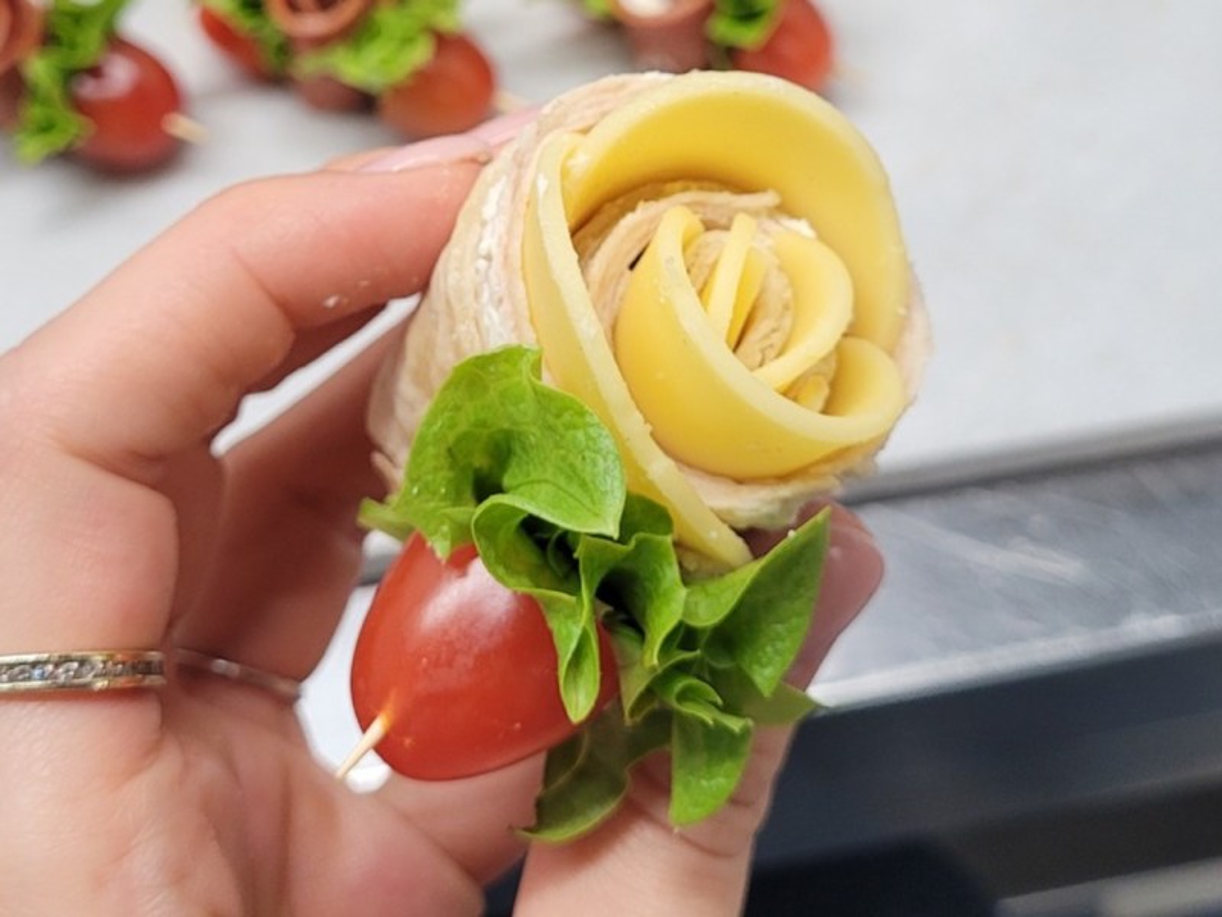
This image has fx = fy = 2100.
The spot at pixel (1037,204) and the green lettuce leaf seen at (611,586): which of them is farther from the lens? Given the spot at pixel (1037,204) and the green lettuce leaf seen at (611,586), the farther one from the lens is the spot at pixel (1037,204).
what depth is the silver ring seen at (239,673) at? The photo places the silver ring seen at (239,673) at a depth of 279 mm.
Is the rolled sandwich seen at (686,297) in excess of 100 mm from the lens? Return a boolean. true
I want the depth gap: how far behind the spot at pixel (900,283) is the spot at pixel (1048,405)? The difference in camera distance, the spot at pixel (1048,405) minus the spot at pixel (900,283), is 106 mm.
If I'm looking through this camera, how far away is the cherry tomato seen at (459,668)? Along the camera's viewing axis, the cherry tomato seen at (459,668) is 216 mm out.
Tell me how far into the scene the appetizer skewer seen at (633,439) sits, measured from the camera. From the lens, the appetizer skewer seen at (633,439) is about 208 mm away.
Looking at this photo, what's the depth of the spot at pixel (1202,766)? The spot at pixel (1202,766) appears at a camera distance of 311 mm.
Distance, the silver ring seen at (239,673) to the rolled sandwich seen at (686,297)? distance from the silver ring seen at (239,673) to the rolled sandwich seen at (686,297) is roughly 101 mm
